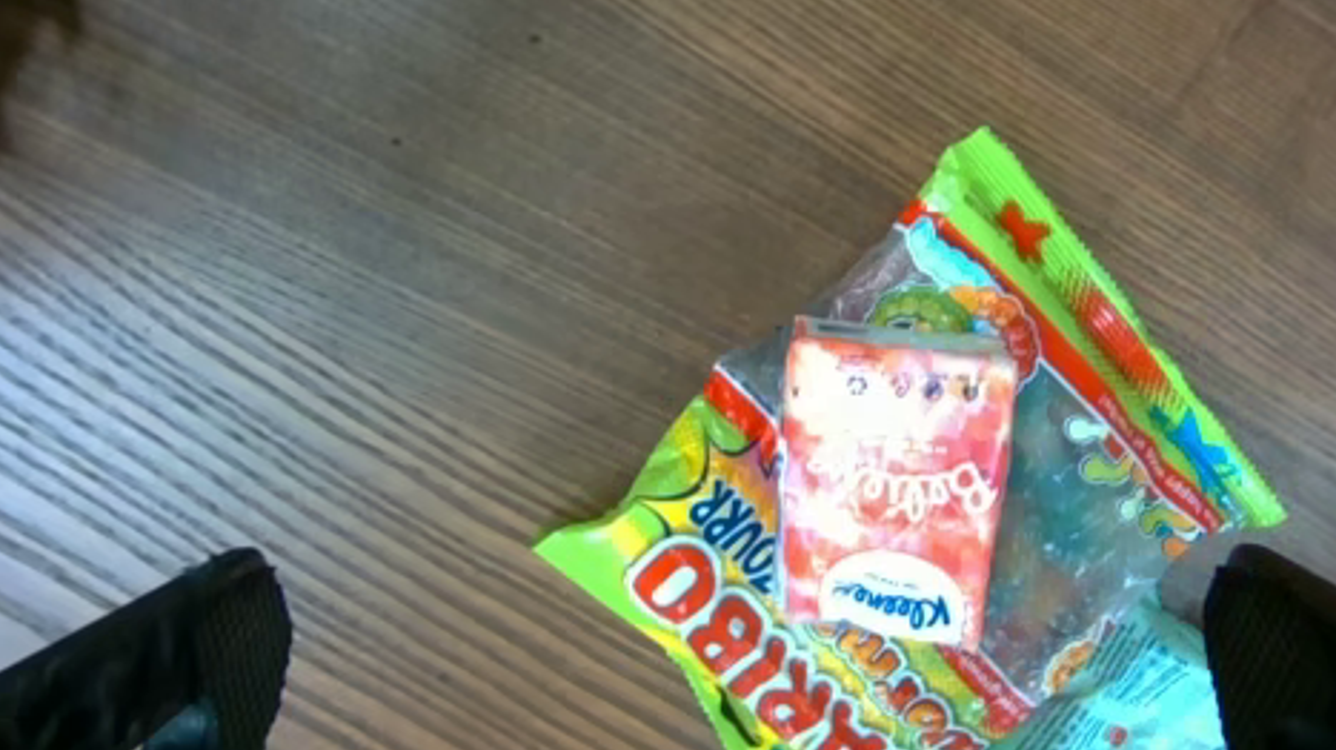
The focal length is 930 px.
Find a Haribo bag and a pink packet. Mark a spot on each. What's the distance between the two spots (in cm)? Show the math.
Haribo bag: pixel (842, 702), depth ≈ 24.9 cm
Pink packet: pixel (899, 396), depth ≈ 20.8 cm
Gap in the image plane ≈ 8.9 cm
Depth gap = 24.9 - 20.8 = 4.1 cm
Distance = sqrt(gap in the image plane^2 + depth gap^2) = sqrt(8.9^2 + 4.1^2) = 9.8 cm
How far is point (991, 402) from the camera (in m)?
0.206
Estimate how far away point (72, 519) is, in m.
0.256
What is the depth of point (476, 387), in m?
0.257
